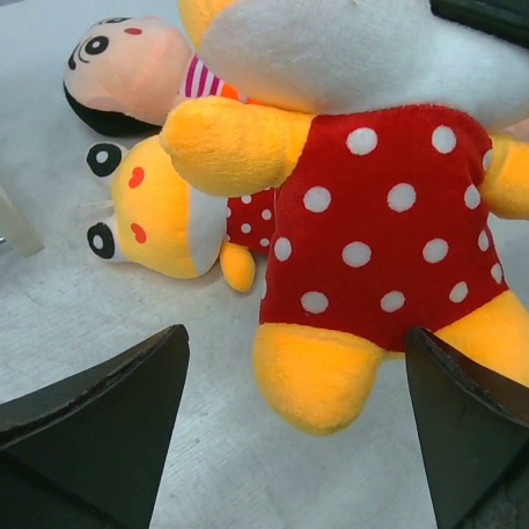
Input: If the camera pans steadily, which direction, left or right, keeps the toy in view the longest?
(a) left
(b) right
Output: a
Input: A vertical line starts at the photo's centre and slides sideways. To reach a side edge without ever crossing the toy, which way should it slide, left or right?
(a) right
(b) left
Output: a
